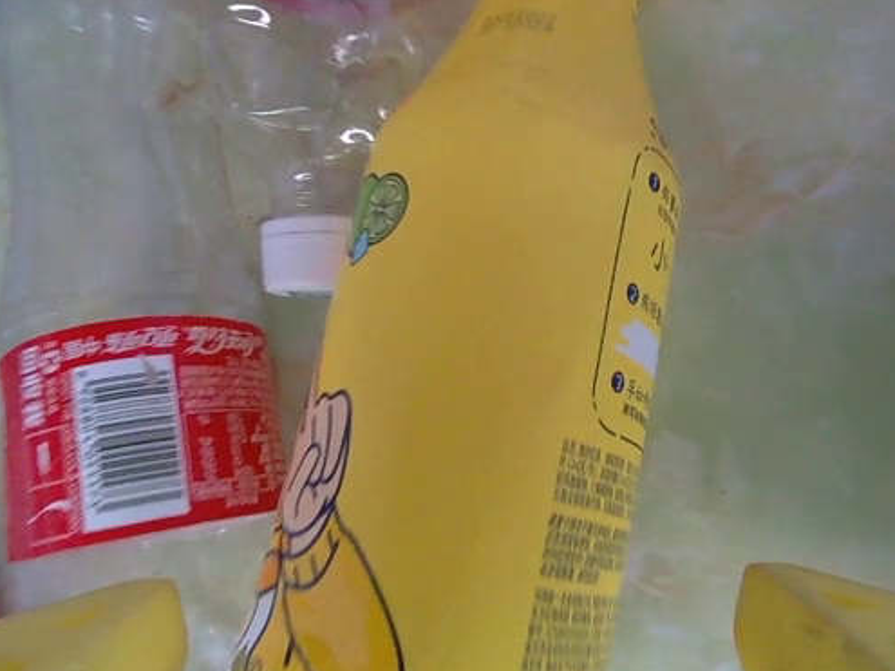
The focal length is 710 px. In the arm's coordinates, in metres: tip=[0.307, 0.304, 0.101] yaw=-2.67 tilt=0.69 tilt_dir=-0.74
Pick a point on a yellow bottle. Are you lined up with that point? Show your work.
Yellow bottle: pixel (431, 623)
Where the gripper would land, going straight down: (482, 591)
Error right in the picture ≈ -0.008 m
Error up in the picture ≈ -0.005 m
Picture right, in the arm's axes = (cos(yaw), sin(yaw)) = (cos(-2.67), sin(-2.67)) = (-0.891, -0.454)
Picture up, in the arm's axes = (-sin(yaw), cos(yaw)) = (0.454, -0.891)
Move = error right × picture right + error up × picture up = -0.008 × (-0.891, -0.454) + (-0.005) × (0.454, -0.891) = (0.005, 0.008) m
Goal = tip + move = (0.307, 0.304) + (0.005, 0.008) = (0.312, 0.312) m
Distance to move = √(0.005² + 0.008²) = 0.009 m
Lined up (within 0.02 m)? 0.009 < 0.02, so yes
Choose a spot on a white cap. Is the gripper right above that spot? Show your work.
White cap: pixel (302, 246)
Where the gripper would land, going straight down: (482, 591)
Error right in the picture ≈ -0.052 m
Error up in the picture ≈ 0.072 m
Picture right, in the arm's axes = (cos(yaw), sin(yaw)) = (cos(-2.67), sin(-2.67)) = (-0.891, -0.454)
Picture up, in the arm's axes = (-sin(yaw), cos(yaw)) = (0.454, -0.891)
Move = error right × picture right + error up × picture up = -0.052 × (-0.891, -0.454) + 0.072 × (0.454, -0.891) = (0.079, -0.041) m
Goal = tip + move = (0.307, 0.304) + (0.079, -0.041) = (0.386, 0.263) m
Distance to move = √(0.079² + (-0.041)²) = 0.089 m
Lined up (within 0.02 m)? 0.089 ≥ 0.02, so no
